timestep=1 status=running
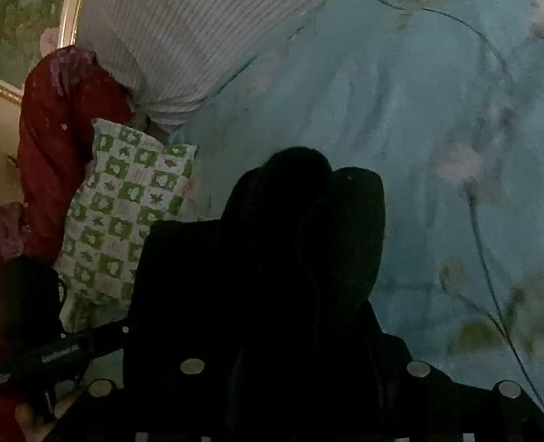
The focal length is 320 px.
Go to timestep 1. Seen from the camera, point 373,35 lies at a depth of two hundred fifty millimetres.
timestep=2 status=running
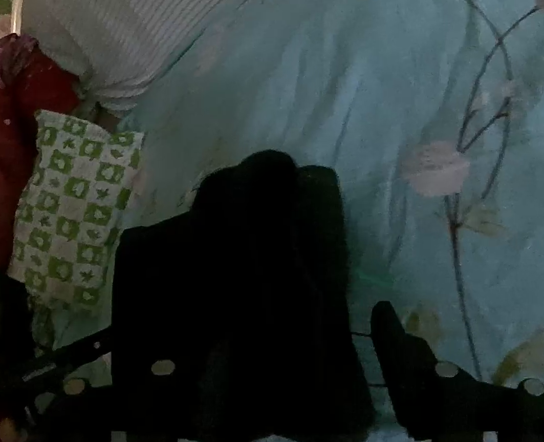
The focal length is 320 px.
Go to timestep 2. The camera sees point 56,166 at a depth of four hundred forty-six millimetres.
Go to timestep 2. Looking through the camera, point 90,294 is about four hundred seventy-two millimetres away.
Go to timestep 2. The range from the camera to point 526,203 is ninety-five millimetres.
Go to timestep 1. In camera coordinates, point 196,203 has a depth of four hundred eighty-five millimetres.
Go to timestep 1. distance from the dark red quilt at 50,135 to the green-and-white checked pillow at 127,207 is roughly two hundred fourteen millimetres
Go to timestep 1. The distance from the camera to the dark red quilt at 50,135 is four hundred sixty-seven millimetres.
